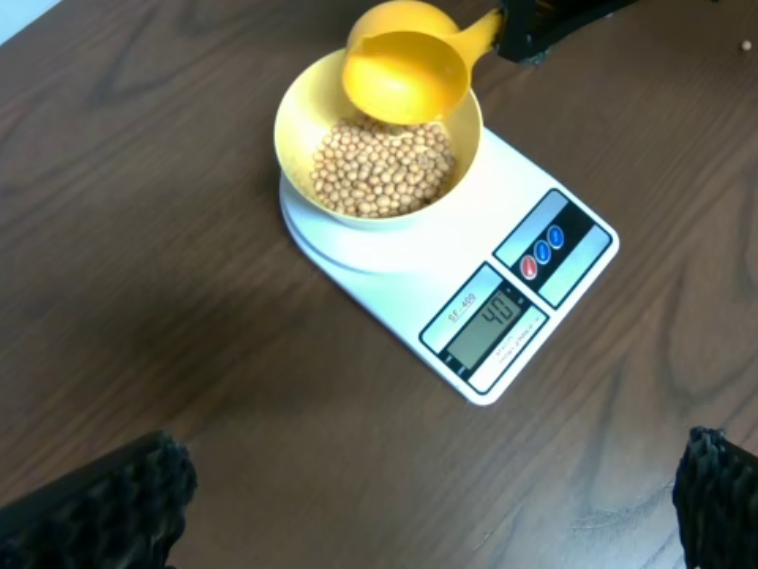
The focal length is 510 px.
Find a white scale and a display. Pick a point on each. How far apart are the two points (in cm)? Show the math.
White scale: at (471, 282), depth ≈ 32.9 cm
Display: at (488, 324), depth ≈ 32.4 cm
Difference in the image plane ≈ 2.9 cm
Depth difference = 32.9 - 32.4 = 0.5 cm
Total distance = √(difference in the image plane² + depth difference²) = √(2.9² + 0.5²) = 2.9 cm
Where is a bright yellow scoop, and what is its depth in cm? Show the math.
Location: (411, 54)
Edge pixels: (348, 55), (472, 70)
Span in the image = √((472 - 348)² + (70 - 55)²) = 125 px
True span ≈ 6.2 cm
Depth = focal length × true span / span in the image = 510 × 6.2 / 125 = 25.3 cm
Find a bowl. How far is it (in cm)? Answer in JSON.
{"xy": [316, 103], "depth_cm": 31.9}
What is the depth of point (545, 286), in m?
0.334
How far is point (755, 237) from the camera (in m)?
0.367
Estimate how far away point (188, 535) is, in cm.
29.8
